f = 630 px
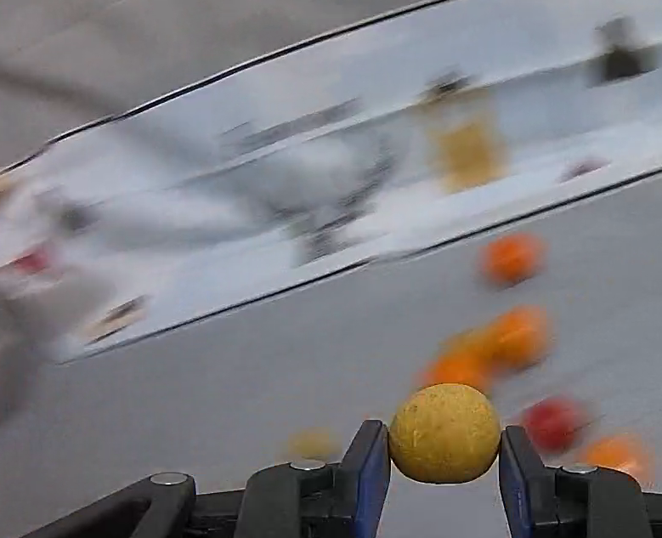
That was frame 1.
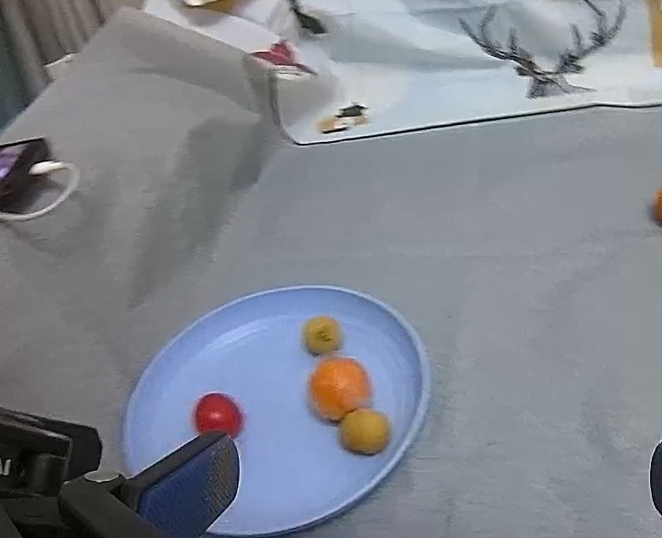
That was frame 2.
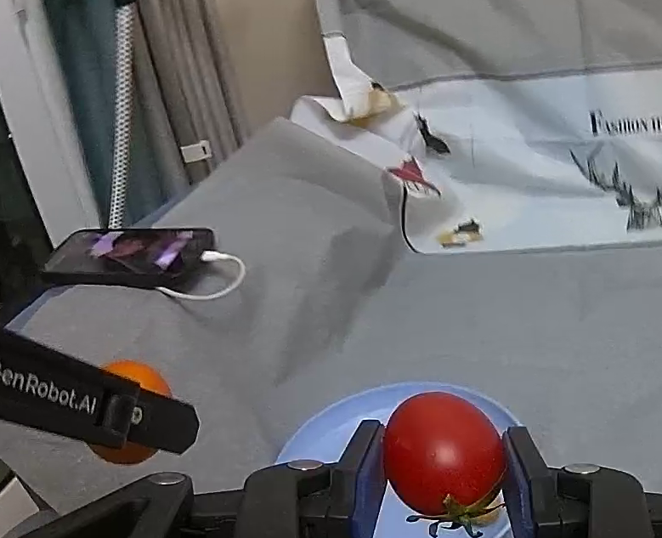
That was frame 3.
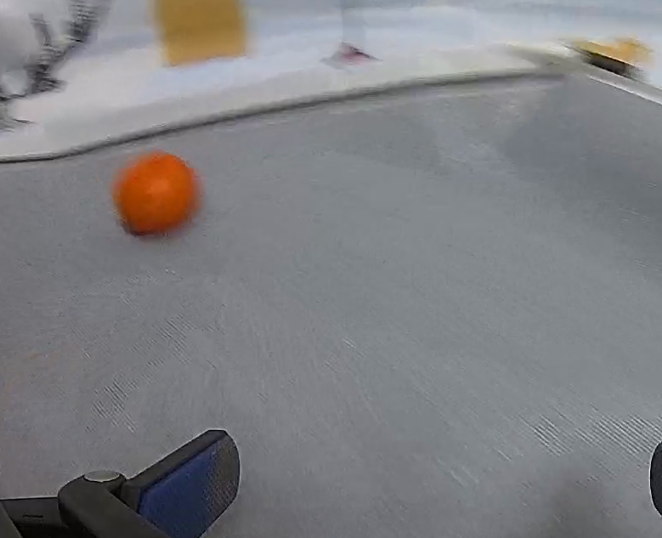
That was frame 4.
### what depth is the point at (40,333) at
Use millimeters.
Somewhere near 244 millimeters.

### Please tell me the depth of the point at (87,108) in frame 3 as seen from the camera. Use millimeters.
I'd estimate 1099 millimeters.

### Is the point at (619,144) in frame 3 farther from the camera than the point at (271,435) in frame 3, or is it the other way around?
The point at (619,144) in frame 3, it's more distant.

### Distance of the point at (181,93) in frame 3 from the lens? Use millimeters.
About 1062 millimeters.

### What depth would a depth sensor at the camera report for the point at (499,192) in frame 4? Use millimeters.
266 millimeters.

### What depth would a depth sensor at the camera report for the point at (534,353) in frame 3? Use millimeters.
Approximately 572 millimeters.

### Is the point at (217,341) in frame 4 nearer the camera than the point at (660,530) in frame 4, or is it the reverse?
The point at (660,530) in frame 4 is in front.

